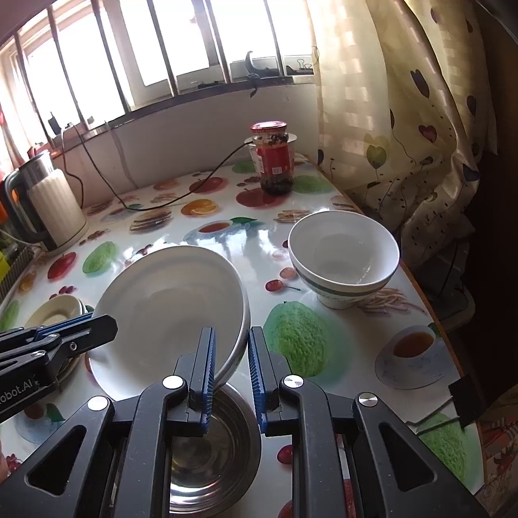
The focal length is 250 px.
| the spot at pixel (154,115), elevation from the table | 19 centimeters |
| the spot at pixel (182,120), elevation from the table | 15 centimeters |
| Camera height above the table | 22 centimeters |
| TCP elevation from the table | 11 centimeters |
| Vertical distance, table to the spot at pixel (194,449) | 0 centimeters |
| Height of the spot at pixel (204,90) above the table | 22 centimeters |
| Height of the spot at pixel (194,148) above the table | 7 centimeters |
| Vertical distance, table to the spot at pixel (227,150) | 4 centimeters |
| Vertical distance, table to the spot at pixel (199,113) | 16 centimeters |
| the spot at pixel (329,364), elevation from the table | 0 centimeters |
